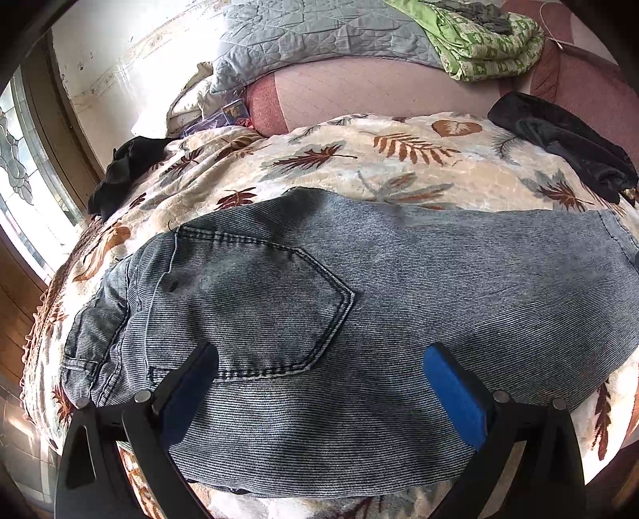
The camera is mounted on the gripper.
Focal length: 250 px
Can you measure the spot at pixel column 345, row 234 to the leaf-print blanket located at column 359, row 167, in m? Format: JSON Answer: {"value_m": 0.160}
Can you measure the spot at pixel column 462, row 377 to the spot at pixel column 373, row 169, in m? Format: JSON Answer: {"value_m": 0.281}
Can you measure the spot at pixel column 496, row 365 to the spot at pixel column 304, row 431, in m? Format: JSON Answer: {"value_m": 0.109}
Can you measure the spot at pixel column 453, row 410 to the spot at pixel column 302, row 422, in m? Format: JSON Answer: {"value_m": 0.066}
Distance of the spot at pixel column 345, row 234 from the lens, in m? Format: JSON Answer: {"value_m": 0.188}
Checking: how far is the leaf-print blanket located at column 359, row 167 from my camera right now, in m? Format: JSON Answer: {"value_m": 0.300}
